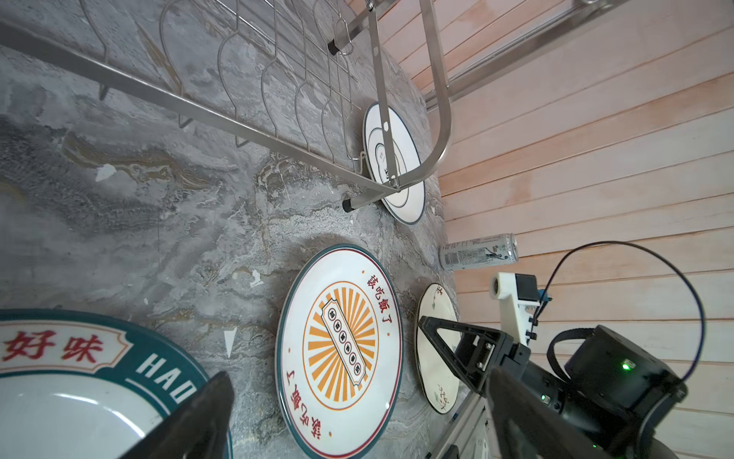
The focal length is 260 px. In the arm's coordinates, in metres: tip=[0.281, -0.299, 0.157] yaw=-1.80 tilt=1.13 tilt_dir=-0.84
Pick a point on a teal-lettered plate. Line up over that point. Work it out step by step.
Teal-lettered plate: at (95, 378)
Spot straight below the gripper: (194, 367)
Error right in the picture ≈ -0.051 m
Error up in the picture ≈ -0.002 m
Picture right, in the arm's axes = (cos(yaw), sin(yaw)) = (cos(-1.80), sin(-1.80)) = (-0.227, -0.974)
Picture up, in the arm's axes = (-sin(yaw), cos(yaw)) = (0.974, -0.227)
Move = error right · picture right + error up · picture up = -0.051 · (-0.227, -0.974) + (-0.002) · (0.974, -0.227) = (0.010, 0.050) m
Target = tip + move = (0.281, -0.299) + (0.010, 0.050) = (0.291, -0.249) m
Distance to move = √(0.010² + 0.050²) = 0.051 m
Already lined up (within 0.02 m)? 0.051 ≥ 0.02, so no
